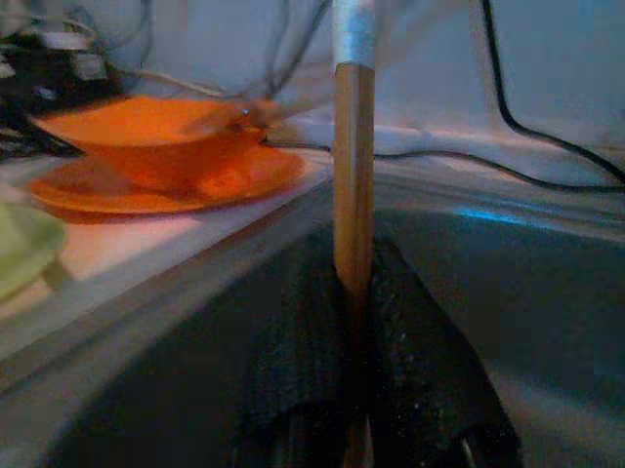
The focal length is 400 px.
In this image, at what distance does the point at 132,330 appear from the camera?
0.608ft

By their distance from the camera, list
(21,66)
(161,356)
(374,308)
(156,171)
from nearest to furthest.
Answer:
1. (374,308)
2. (161,356)
3. (156,171)
4. (21,66)

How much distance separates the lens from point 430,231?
0.322 metres

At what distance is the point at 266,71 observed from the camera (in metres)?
0.448

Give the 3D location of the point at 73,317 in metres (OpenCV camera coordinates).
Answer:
(-0.118, 0.045, 0.194)

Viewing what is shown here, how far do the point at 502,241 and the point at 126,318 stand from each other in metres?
0.268

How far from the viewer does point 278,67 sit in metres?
0.437

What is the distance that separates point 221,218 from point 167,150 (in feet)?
0.203

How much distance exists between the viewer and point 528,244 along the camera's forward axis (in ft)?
0.976

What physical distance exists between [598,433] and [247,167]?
361 mm

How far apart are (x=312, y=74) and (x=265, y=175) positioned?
0.496ft

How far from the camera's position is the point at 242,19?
0.447 metres

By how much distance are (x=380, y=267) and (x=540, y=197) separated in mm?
309

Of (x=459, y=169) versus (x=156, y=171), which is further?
(x=459, y=169)

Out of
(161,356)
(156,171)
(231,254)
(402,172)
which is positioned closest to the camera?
(161,356)

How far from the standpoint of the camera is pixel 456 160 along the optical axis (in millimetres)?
385

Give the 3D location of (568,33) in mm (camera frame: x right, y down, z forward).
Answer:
(202, -151, 306)

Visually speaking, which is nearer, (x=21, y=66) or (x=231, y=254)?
(x=231, y=254)

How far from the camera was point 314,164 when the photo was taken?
15.63 inches

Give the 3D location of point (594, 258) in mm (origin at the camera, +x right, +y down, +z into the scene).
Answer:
(204, 23, 280)

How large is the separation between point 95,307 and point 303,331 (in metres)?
0.179

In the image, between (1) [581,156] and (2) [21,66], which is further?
(2) [21,66]

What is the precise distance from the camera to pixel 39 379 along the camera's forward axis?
15.7 cm
